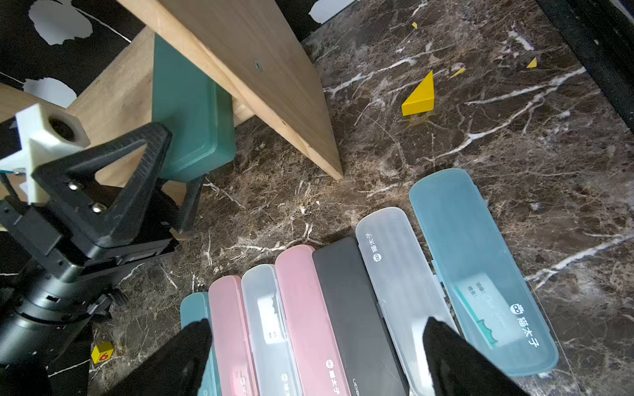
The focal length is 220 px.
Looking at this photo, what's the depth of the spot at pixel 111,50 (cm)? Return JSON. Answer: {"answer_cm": 42.2}
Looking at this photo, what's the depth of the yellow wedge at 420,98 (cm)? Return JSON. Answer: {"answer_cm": 30.7}
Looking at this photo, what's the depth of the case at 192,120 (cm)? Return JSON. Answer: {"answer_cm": 16.7}
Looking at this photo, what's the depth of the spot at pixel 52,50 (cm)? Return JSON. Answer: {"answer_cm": 40.1}
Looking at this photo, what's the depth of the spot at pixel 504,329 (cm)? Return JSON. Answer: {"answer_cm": 23.5}
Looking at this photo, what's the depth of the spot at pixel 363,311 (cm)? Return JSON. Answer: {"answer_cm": 29.9}
